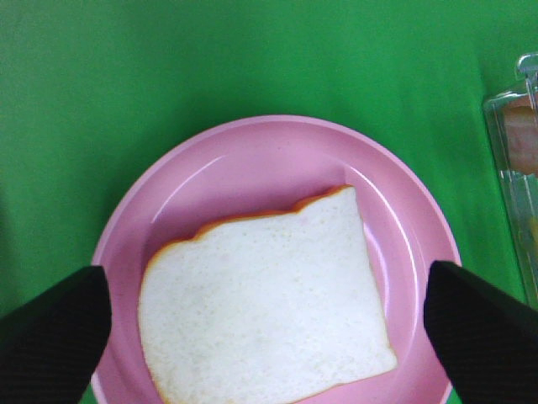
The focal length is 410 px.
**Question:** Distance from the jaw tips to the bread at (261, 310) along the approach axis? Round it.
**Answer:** 3 inches forward.

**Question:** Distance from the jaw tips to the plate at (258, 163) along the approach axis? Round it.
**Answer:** 5 inches forward.

